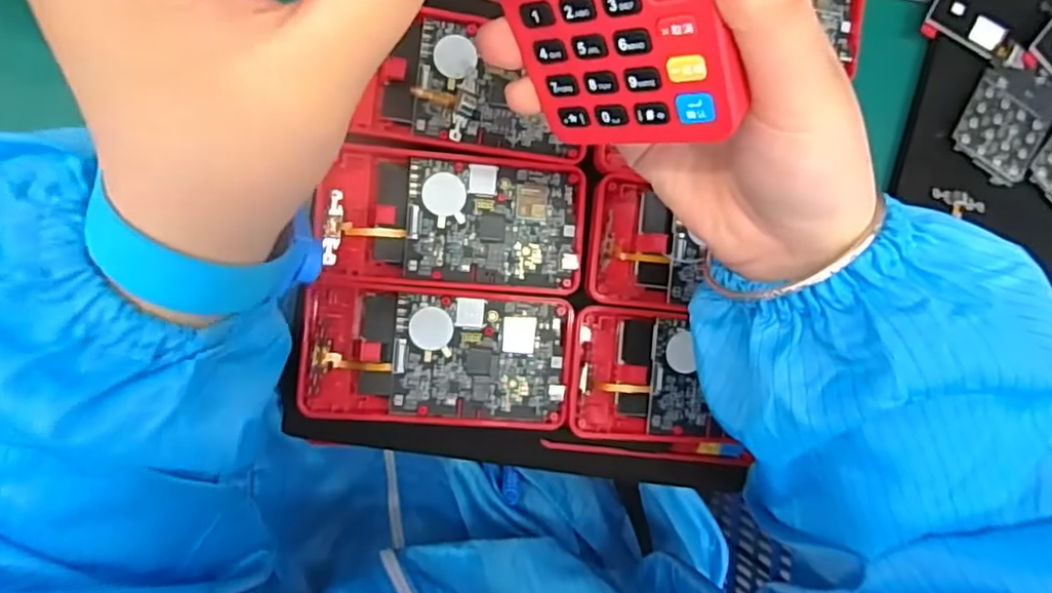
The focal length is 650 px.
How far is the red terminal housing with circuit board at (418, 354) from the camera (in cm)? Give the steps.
Edge pixels: (302, 347), (570, 365)
True span ≈ 12.4 cm
Span in the image = sqrt((570 - 302)^2 + (365 - 347)^2) = 269 px
Distance = focal length * true span / span in the image = 650 * 12.4 / 269 = 30.0 cm
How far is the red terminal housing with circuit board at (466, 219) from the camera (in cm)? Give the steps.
Edge pixels: (313, 207), (583, 233)
True span ≈ 12.6 cm
Span in the image = sqrt((583 - 313)^2 + (233 - 207)^2) = 271 px
Distance = focal length * true span / span in the image = 650 * 12.6 / 271 = 30.2 cm
